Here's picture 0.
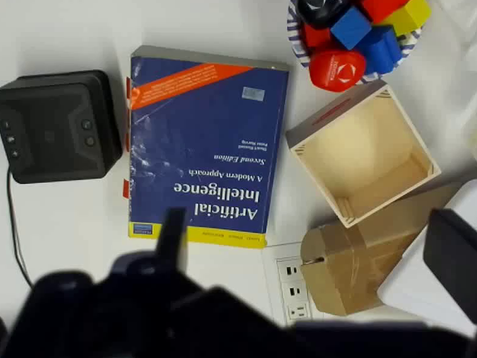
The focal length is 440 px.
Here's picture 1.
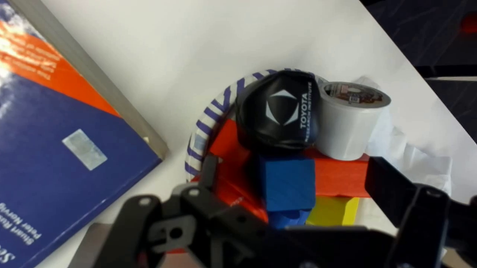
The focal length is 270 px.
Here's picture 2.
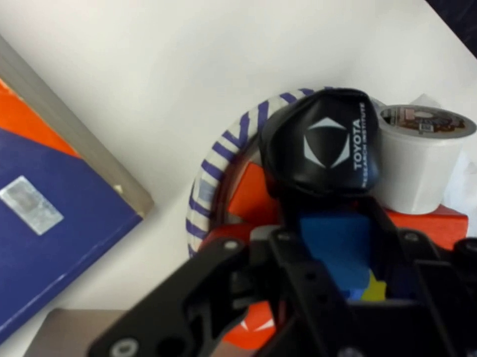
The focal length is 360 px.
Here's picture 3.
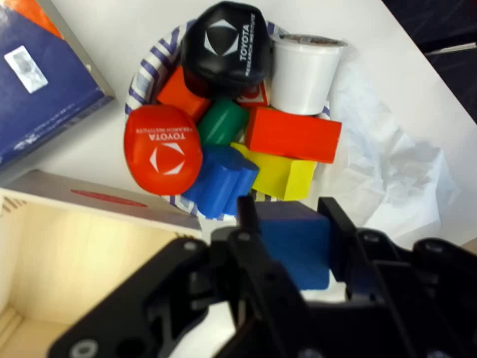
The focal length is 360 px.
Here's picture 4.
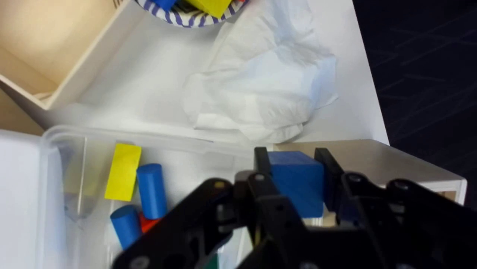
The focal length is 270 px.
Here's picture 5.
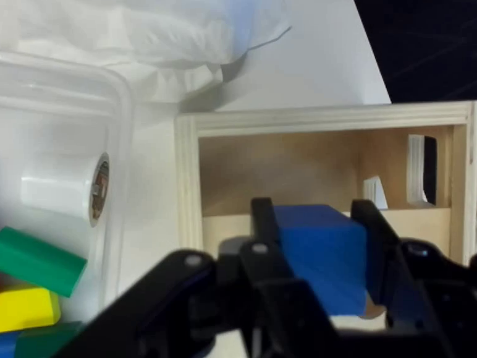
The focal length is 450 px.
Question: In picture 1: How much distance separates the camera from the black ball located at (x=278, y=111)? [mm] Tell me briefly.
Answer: Roughly 167 mm from the viewpoint.

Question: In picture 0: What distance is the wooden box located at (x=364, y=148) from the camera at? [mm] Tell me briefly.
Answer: I'd estimate 592 mm.

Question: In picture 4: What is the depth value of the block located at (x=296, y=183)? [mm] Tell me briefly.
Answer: About 148 mm from the camera.

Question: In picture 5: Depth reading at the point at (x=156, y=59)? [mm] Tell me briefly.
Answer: About 279 mm.

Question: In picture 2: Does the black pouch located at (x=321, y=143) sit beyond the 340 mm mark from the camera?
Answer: No

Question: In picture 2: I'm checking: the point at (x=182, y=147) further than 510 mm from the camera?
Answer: No

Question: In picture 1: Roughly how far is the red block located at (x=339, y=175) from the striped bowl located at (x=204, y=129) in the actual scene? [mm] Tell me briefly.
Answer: I get 106 mm.

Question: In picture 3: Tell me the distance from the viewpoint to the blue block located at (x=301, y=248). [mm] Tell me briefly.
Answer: Roughly 148 mm from the viewpoint.

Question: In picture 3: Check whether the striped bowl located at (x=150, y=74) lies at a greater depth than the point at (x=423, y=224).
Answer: No

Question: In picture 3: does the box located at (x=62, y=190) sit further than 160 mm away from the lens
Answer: Yes

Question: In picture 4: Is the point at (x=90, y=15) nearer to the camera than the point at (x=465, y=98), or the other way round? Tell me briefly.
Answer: The point at (x=90, y=15) is nearer.

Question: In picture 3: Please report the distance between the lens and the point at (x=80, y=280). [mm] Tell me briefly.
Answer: The camera is 303 mm from the point at (x=80, y=280).

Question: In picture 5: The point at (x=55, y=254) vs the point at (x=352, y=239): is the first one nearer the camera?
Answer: No

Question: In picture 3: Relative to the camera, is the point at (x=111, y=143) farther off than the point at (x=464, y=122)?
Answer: No

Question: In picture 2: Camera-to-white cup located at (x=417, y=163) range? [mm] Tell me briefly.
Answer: Roughly 164 mm from the viewpoint.

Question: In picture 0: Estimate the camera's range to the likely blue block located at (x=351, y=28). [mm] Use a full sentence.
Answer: The camera is 453 mm from the likely blue block located at (x=351, y=28).

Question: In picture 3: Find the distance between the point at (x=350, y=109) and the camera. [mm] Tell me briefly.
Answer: Around 310 mm.

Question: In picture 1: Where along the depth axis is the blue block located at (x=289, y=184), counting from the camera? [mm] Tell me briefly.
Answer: It's roughly 170 mm from the lens.

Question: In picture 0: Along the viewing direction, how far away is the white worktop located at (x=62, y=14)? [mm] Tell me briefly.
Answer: Around 504 mm.

